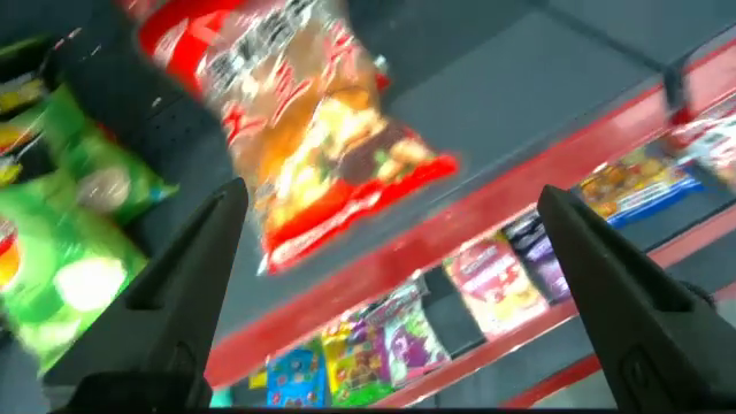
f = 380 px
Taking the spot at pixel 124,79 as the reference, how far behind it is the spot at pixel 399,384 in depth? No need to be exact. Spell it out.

eight inches

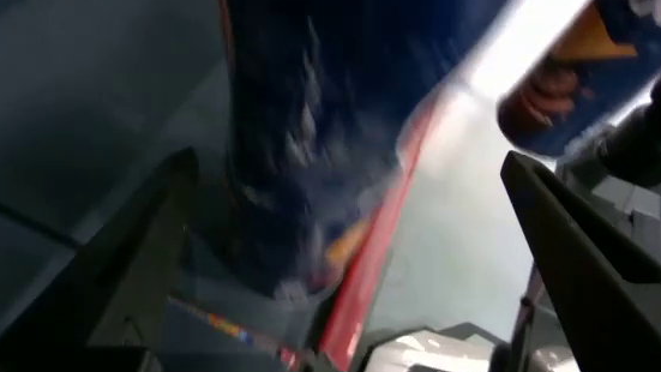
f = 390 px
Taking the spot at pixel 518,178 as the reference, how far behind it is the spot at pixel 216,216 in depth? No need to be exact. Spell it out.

four inches

